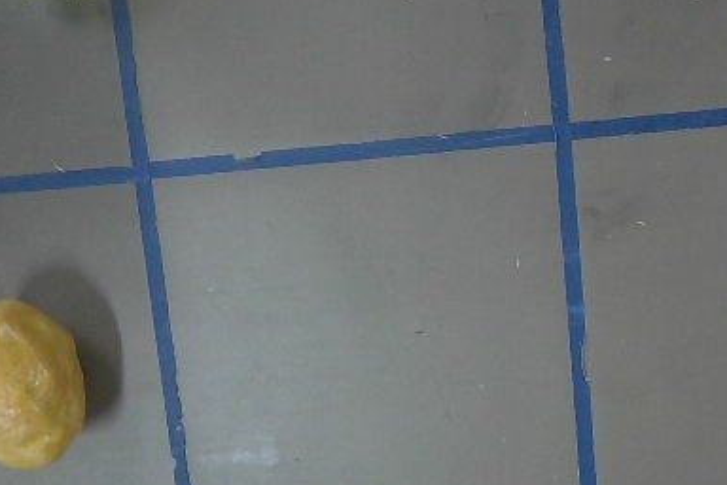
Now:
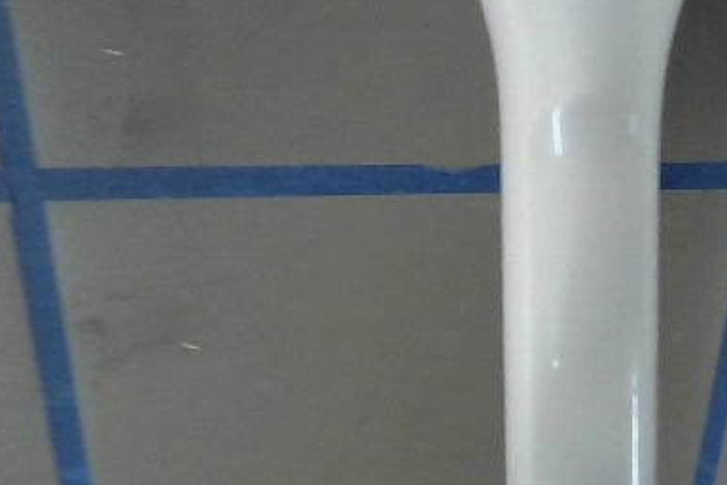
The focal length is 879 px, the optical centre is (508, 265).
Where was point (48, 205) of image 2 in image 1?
[574, 142]
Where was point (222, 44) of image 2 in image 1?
[658, 49]
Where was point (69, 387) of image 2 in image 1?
[577, 250]
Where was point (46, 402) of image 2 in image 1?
[565, 260]
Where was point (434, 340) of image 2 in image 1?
out of view
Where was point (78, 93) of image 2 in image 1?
[590, 81]
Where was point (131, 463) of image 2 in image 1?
[607, 301]
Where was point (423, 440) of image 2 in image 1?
out of view
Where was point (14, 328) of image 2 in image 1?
[552, 213]
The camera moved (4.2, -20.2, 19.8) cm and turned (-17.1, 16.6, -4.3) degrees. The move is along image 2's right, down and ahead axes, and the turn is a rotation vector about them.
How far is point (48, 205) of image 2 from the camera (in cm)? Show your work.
Same point in image 1: (574, 142)
Lens distortion: small
With the camera's turn undone = (574, 142) rotated by (17.1, -16.6, 4.3) degrees = (330, -158)
Parallax in y = -158 - 205 = -363 px
Pixels from centre = -158 - 265 = -423 px
Depth = (focal length * move down - pixels from centre * move ahead) / parallax = (879 * (-20.2) - (-423) * 19.8) / (-363) = (-17755.8 - (-8375.4)) / (-363) = -9380.4 / (-363) = 25.8 cm
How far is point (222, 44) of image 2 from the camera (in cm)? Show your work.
Same point in image 1: (658, 49)
Lens distortion: small
With the camera's turn undone = (658, 49) rotated by (17.1, -16.6, 4.3) degrees = (431, -254)
Parallax in y = -254 - 44 = -298 px
Pixels from centre = -254 - 265 = -519 px
Depth = (focal length * move down - pixels from centre * move ahead) / parallax = (879 * (-20.2) - (-519) * 19.8) / (-298) = (-17755.8 - (-10276.2)) / (-298) = -7479.6 / (-298) = 25.1 cm
